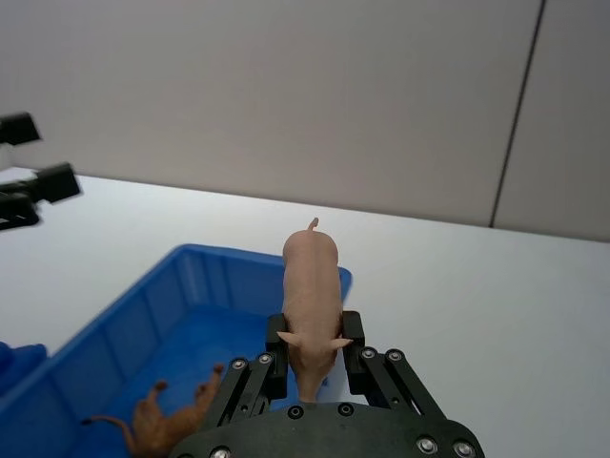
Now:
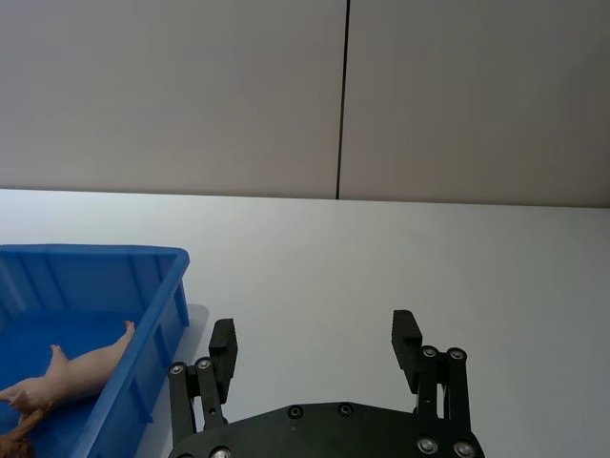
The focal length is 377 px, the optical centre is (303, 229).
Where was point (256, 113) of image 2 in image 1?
[415, 132]
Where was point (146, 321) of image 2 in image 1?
hidden
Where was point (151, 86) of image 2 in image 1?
[314, 103]
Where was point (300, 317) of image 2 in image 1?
[457, 356]
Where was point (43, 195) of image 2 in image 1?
[207, 196]
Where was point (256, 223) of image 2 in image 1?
[404, 245]
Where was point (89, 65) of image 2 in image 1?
[261, 83]
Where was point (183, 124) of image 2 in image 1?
[339, 140]
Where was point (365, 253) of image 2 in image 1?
[529, 294]
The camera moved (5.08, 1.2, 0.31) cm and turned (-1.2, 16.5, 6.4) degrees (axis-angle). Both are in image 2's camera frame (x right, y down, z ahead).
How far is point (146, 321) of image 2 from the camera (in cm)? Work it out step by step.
Same point in image 1: hidden, so can't triangulate
Estimated depth ≈ 25.3 cm
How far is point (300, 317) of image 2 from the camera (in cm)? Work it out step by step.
Same point in image 1: (457, 356)
Lens distortion: small
With the camera's turn undone = (457, 356) rotated by (1.2, -16.5, -6.4) degrees = (352, 328)
Shift in x = 352 - 300 = 52 px
Pixels from centre = 352 - 303 = 49 px
Depth = (focal length · move right - pixels from centre · move ahead) / shift = (377 · 5.08 - 49 · 0.31) / 52 = (1915.16 - 15.19) / 52 = 1899.97 / 52 = 36.5 cm
